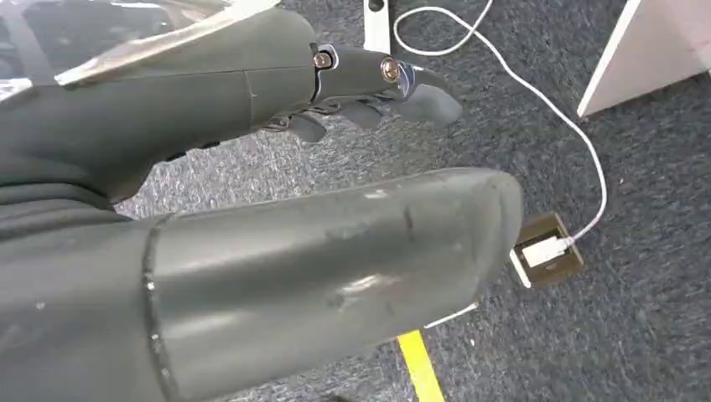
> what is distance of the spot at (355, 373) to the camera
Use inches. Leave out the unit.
27.6
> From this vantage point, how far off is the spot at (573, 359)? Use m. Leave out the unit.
0.654
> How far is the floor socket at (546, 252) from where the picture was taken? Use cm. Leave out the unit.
69.5
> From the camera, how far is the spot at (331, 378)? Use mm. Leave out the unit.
703
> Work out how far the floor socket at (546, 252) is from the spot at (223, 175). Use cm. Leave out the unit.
71.0
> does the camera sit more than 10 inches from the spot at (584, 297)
yep
